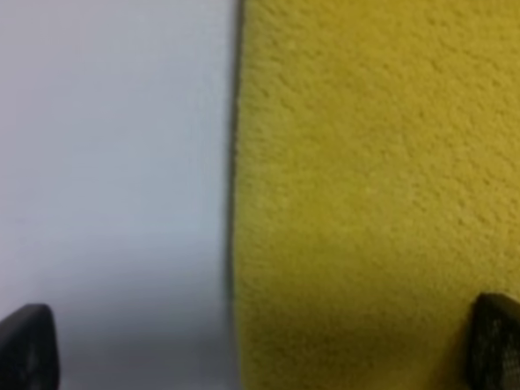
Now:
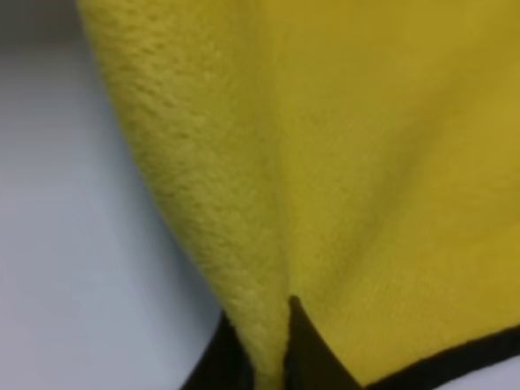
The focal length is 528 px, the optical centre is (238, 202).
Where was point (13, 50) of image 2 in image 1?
out of view
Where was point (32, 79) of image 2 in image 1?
out of view
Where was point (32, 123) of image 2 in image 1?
out of view
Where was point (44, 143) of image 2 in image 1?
out of view
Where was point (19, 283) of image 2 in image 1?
out of view
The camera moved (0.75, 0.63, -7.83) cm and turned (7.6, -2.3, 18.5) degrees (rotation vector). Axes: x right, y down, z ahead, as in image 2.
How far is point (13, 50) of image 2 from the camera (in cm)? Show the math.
In image 1: out of view, so can't triangulate
Depth by eye ~ 17.3 cm
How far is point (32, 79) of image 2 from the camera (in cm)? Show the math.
In image 1: out of view, so can't triangulate
Depth by eye ~ 17.4 cm
